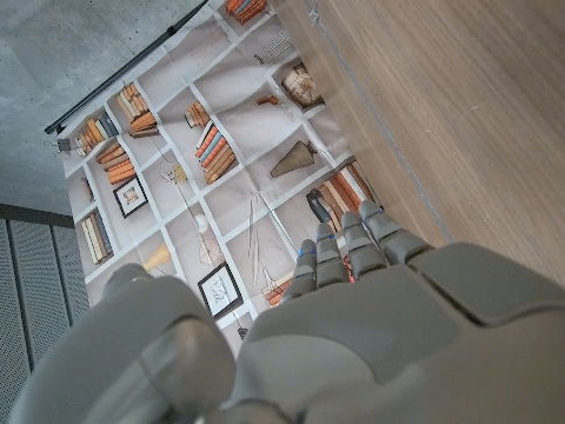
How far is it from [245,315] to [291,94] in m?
0.563

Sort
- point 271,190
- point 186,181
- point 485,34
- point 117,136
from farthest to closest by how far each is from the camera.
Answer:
point 117,136, point 186,181, point 271,190, point 485,34

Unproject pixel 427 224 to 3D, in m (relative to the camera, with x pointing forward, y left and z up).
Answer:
(0.402, -0.230, -0.018)

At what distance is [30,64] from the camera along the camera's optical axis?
3.103 ft

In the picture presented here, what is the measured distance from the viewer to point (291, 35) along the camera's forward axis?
747mm

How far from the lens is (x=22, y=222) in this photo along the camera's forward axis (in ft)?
4.806

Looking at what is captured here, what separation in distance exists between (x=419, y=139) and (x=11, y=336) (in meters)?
1.688

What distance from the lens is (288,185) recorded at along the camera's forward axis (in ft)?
2.288

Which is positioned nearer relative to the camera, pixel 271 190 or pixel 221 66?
pixel 271 190

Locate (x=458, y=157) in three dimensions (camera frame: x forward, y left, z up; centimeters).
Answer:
(24.8, -17.1, 4.8)

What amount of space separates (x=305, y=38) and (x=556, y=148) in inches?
22.81

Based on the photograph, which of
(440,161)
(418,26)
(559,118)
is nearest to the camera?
(559,118)

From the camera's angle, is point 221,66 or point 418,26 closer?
point 418,26

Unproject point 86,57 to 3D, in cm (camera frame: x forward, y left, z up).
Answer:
(100.4, 71.3, 51.8)

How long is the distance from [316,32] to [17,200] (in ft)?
5.710

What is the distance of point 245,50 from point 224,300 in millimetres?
698

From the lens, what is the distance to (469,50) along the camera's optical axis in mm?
182

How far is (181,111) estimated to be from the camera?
0.853 meters

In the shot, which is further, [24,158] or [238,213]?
[24,158]

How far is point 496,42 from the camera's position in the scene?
16.0 centimetres

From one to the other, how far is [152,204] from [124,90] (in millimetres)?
448

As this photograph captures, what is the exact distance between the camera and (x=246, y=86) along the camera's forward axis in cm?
80.4

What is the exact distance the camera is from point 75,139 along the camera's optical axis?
99.5 cm
